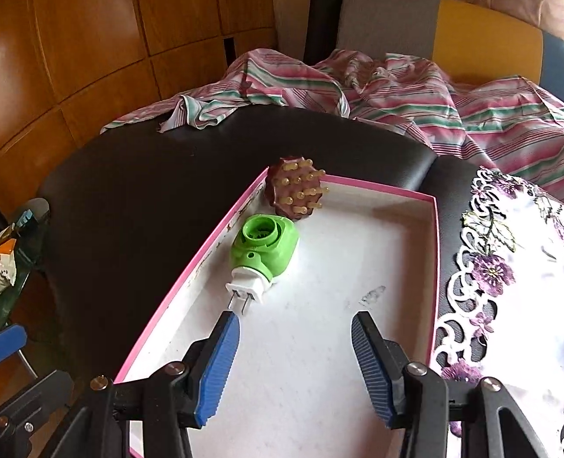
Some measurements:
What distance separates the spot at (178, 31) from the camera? Approximately 80.2 centimetres.
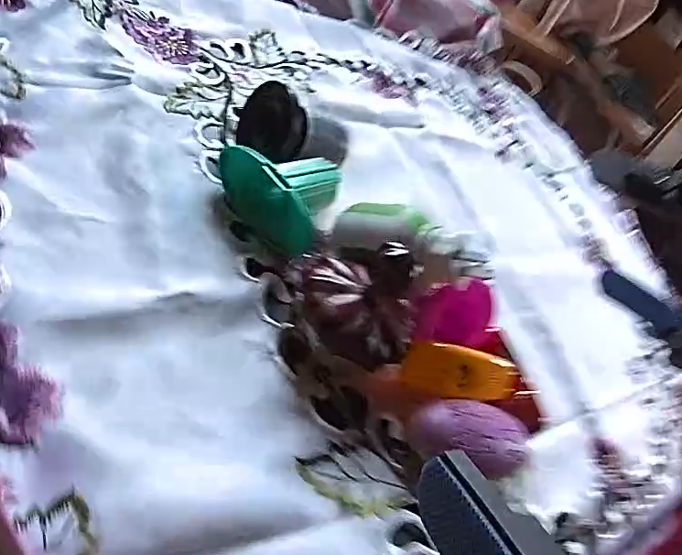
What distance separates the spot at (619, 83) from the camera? Approximately 156.4 centimetres.
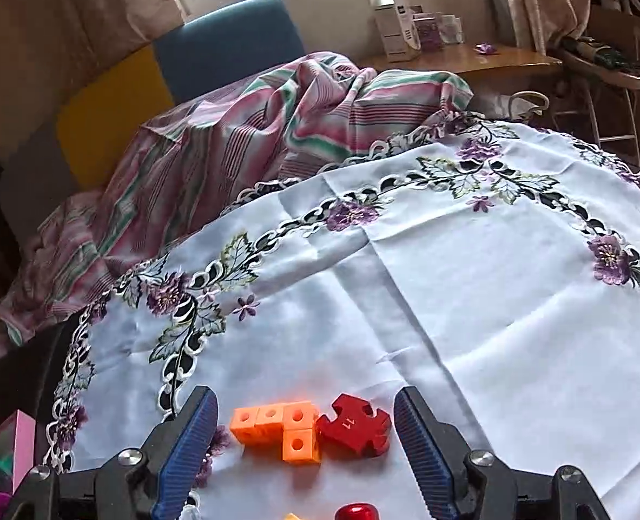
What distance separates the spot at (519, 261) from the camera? Approximately 25.6 centimetres.
